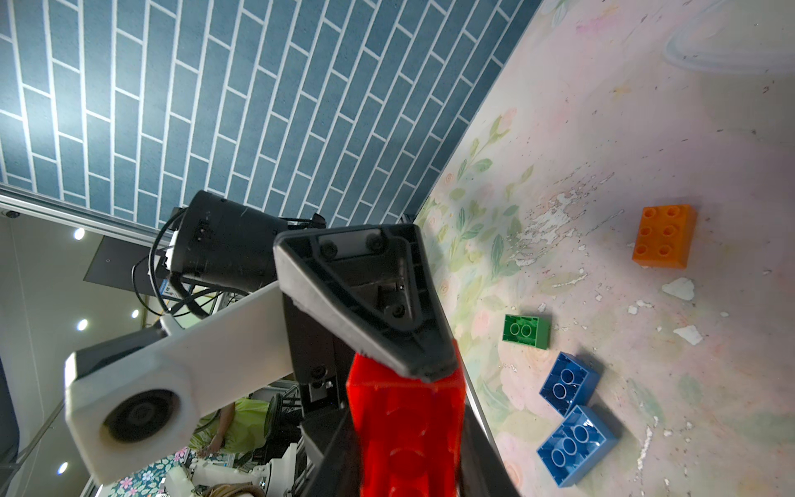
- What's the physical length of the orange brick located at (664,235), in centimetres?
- About 5.1 cm, I think.
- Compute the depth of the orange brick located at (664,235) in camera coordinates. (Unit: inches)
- Depth: 9.3 in.
